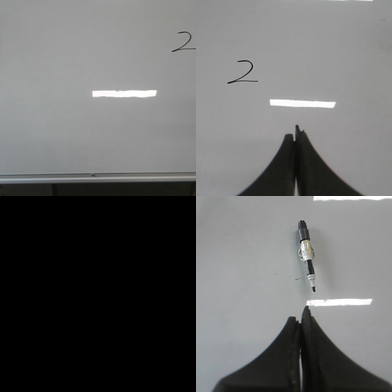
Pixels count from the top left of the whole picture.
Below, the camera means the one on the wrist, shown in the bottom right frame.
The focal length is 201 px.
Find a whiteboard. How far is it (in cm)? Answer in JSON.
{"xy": [224, 257], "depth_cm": 37.9}
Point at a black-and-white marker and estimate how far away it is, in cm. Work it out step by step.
Position in the image: (308, 261)
Edge pixels: (298, 222), (315, 290)
Span in pixels = √((315 − 298)² + (290 − 222)²) = 70 px
True span ≈ 13.1 cm
Depth = focal length × true span ÷ span in pixels = 201 × 13.1 ÷ 70 = 37.6 cm
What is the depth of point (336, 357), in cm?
7.2
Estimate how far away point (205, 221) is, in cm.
39.2
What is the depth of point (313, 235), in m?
0.393
